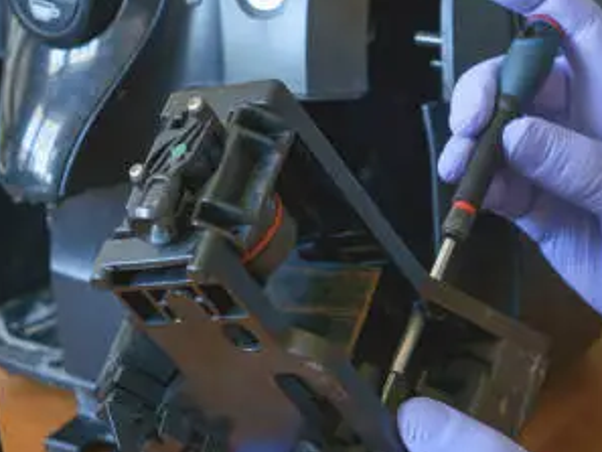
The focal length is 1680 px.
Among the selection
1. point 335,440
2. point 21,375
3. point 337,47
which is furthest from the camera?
point 21,375

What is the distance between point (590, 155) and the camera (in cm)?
98

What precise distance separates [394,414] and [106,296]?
1.02 ft

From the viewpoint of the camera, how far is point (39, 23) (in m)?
0.97

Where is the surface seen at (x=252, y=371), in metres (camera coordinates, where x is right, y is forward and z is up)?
(-0.02, 0.77, -0.07)

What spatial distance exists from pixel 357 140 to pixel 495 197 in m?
0.09

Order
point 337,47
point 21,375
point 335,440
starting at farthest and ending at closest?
1. point 21,375
2. point 337,47
3. point 335,440

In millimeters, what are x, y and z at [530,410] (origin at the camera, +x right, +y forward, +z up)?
(120, 889, -97)

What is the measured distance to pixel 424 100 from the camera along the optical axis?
105cm

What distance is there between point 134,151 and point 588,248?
302 millimetres

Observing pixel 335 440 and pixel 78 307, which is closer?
pixel 335 440

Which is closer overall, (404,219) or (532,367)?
(532,367)

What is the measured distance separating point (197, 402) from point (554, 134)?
28cm

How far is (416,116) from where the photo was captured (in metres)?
1.05

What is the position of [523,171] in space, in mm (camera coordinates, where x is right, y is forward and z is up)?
(127, 964, 31)

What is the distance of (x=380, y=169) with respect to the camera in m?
1.06

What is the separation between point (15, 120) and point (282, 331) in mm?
319

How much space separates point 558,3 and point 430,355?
0.24 metres

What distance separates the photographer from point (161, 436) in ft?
2.68

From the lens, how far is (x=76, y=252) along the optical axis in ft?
3.56

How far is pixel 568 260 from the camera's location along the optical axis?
3.59 feet

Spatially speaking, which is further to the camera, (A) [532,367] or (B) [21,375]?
(B) [21,375]

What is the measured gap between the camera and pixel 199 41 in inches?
38.8
